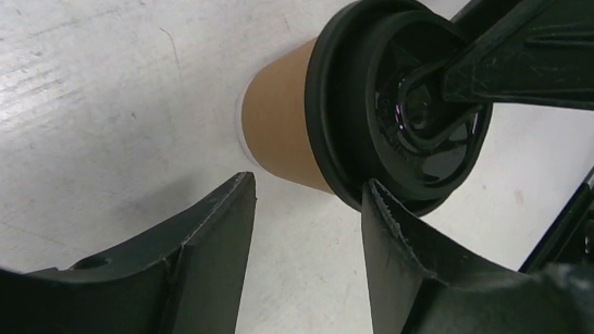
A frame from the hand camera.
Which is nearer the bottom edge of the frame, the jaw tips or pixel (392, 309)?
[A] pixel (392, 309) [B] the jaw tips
A
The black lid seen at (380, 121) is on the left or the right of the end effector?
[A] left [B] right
B
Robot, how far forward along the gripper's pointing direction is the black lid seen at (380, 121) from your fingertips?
0.014m
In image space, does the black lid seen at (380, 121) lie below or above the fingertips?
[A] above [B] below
A
